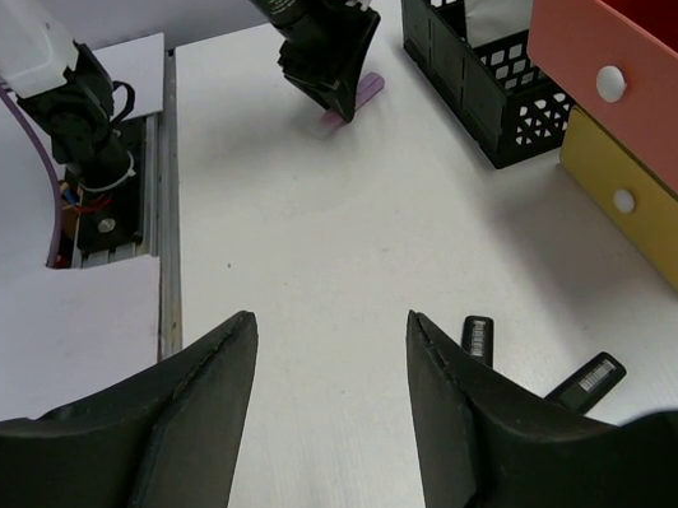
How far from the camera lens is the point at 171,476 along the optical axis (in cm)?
7.9

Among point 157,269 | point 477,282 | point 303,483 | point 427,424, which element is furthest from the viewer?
point 157,269

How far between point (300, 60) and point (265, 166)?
0.399 feet

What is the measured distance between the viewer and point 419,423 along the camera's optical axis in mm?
120

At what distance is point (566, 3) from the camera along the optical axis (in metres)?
0.314

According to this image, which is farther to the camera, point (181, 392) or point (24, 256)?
point (24, 256)

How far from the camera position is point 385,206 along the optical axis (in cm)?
51.2

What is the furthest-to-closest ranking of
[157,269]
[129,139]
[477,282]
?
1. [129,139]
2. [157,269]
3. [477,282]

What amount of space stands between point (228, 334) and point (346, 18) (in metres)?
0.461

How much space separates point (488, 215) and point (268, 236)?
22.1cm

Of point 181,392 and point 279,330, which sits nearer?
point 181,392

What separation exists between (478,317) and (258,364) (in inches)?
7.60

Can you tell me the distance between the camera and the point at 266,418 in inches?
15.95

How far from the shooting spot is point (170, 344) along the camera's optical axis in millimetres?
462

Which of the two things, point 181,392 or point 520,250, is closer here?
point 181,392

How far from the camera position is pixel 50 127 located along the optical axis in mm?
486

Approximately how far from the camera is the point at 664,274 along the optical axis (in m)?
0.411

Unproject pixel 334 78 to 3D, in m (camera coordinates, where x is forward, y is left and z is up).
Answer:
(0.503, 0.004, 0.175)

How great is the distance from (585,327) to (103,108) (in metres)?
0.496

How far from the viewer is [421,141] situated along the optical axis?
1.829 feet

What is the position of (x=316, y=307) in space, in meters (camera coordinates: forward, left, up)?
(0.457, 0.020, -0.049)

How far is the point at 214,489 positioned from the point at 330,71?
1.513 feet

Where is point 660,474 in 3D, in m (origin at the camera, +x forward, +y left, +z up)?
(0.034, -0.023, -0.016)
